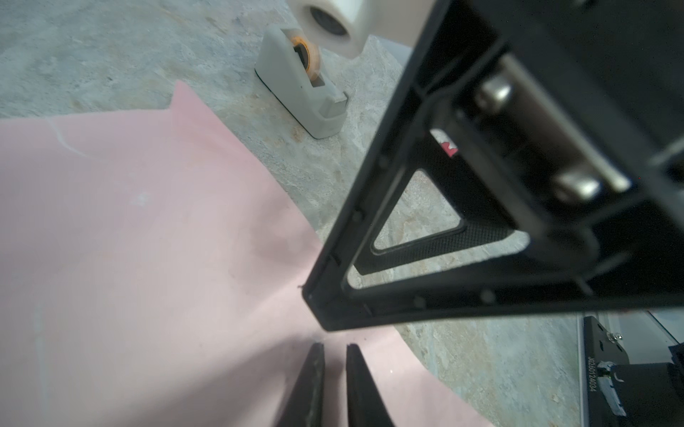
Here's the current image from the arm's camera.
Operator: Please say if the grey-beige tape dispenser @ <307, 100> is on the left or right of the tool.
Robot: left
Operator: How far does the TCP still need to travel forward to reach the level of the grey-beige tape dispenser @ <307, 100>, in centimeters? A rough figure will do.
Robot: 22
